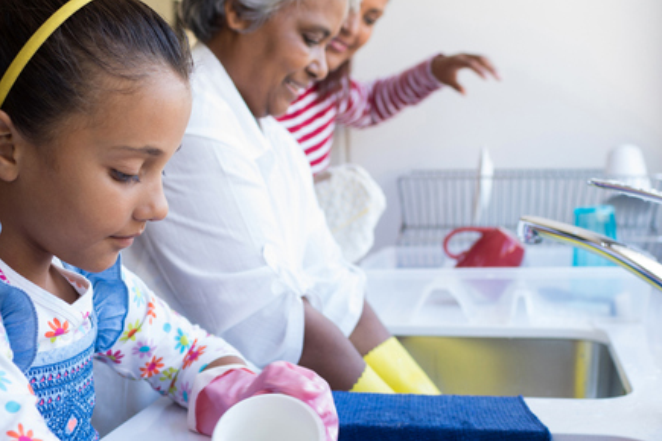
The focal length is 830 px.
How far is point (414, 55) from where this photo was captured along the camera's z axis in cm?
226

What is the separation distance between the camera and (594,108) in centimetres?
218

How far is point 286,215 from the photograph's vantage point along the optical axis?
1.33m

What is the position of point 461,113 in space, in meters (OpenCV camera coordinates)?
(0.35, -0.28, 2.25)

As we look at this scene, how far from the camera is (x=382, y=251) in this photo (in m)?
2.14

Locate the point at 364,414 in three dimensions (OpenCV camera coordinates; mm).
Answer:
(33, 191, 815)

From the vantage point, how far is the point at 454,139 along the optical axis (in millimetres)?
2269

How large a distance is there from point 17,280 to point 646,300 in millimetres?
1169

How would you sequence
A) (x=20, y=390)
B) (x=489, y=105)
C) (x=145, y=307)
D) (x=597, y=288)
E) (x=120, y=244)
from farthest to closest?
1. (x=489, y=105)
2. (x=597, y=288)
3. (x=145, y=307)
4. (x=120, y=244)
5. (x=20, y=390)

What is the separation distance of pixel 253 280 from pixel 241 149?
7.6 inches

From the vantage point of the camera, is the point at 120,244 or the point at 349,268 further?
the point at 349,268

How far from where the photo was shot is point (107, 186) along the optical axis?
0.75 m

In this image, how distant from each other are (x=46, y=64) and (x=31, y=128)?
0.19 feet

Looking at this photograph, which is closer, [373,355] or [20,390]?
[20,390]

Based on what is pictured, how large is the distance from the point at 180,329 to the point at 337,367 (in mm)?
271

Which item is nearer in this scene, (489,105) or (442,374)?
(442,374)

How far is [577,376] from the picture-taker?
4.46ft

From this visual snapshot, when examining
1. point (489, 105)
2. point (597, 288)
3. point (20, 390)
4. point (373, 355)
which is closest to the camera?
point (20, 390)

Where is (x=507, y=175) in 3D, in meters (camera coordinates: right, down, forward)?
(0.46, -0.12, 2.21)

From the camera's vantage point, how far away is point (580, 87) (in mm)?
2185

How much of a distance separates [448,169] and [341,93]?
385 millimetres

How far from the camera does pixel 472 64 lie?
6.89ft

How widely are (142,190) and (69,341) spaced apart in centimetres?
17
